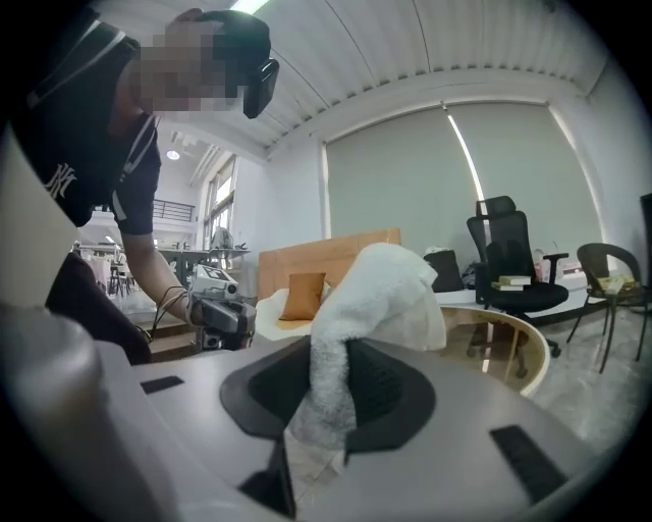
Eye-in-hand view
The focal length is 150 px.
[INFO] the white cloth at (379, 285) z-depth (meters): 0.107
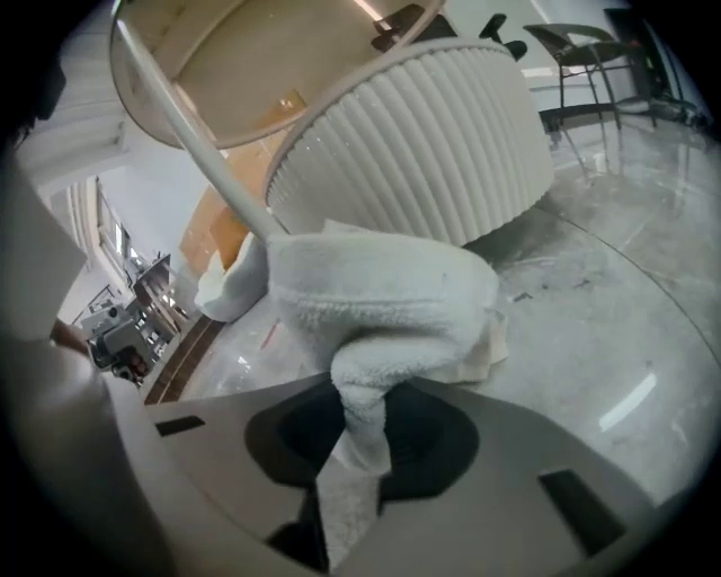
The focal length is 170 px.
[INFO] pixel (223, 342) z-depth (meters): 0.731
